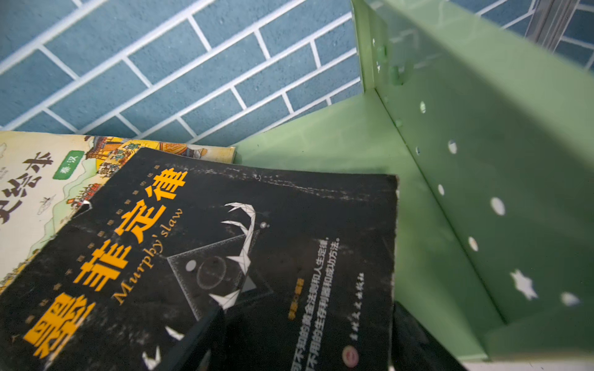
Q: Could you work out the distance between the point at (330, 179) and the point at (293, 183) (metres)? Return JSON.
A: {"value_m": 0.025}
Q: Could you work out the distance between the point at (120, 261) and the point at (133, 351) (metres)? Return JSON.
A: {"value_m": 0.053}
Q: Could you work out the distance between the point at (294, 195) and the point at (122, 74) (metres)? Return JSON.
A: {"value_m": 0.292}
Q: depth of the point at (294, 195)
In metres, please. Return JSON.
A: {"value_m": 0.135}
Q: Tell me the distance between the camera and the point at (330, 179). In metres, please. Return JSON.
A: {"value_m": 0.135}
Q: Could you estimate how far the point at (133, 351) is from the camera (metres)? Return JSON.
A: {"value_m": 0.100}
Q: I'm trying to figure out if the point at (293, 183) or the point at (72, 87) is closer to the camera. Which? Return JSON.
A: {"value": "point at (293, 183)"}
